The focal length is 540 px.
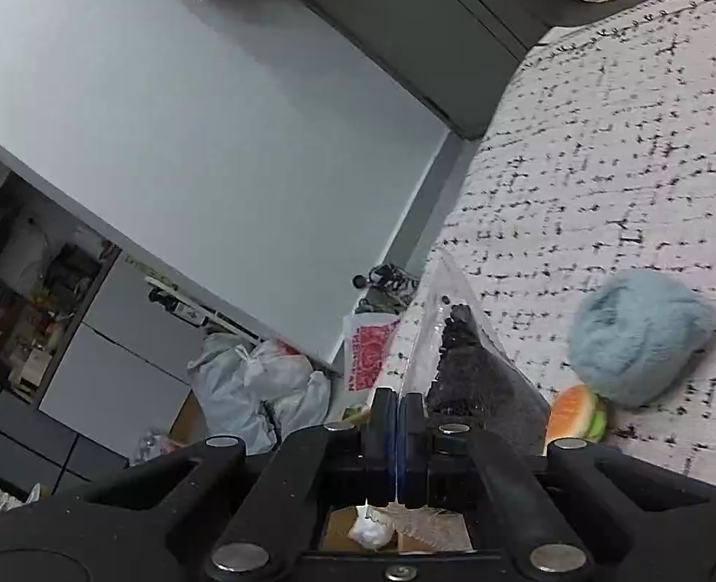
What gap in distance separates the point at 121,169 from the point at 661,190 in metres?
1.289

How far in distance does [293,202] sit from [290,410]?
603mm

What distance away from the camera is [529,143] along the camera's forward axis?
0.586 metres

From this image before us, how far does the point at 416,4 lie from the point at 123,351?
1977mm

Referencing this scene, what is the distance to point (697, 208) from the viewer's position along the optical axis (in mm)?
348

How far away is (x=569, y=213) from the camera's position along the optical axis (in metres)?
0.472

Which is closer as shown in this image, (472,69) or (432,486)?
(432,486)

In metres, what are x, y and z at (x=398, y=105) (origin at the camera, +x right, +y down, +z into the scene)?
(0.130, -0.611, 1.712)

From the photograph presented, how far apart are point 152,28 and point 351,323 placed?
0.998 m

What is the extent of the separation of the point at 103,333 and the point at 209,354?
1.024m

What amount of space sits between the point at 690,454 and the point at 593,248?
205 mm

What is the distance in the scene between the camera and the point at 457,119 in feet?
5.757

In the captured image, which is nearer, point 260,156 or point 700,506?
point 700,506

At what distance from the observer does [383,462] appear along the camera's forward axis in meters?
0.100

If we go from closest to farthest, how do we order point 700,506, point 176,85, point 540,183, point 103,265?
point 700,506
point 540,183
point 176,85
point 103,265

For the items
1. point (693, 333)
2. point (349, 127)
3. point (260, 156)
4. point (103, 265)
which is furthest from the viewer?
point (103, 265)

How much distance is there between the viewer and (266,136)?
1500 millimetres

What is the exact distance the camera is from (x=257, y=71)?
4.850 ft

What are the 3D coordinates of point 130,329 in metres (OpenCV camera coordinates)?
(-1.086, 0.187, 2.425)

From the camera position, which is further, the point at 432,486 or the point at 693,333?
the point at 693,333

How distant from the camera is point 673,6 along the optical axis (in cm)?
47.3

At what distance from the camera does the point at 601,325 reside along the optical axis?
12.27 inches

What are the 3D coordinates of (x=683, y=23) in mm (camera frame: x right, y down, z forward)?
(345, -287, 452)
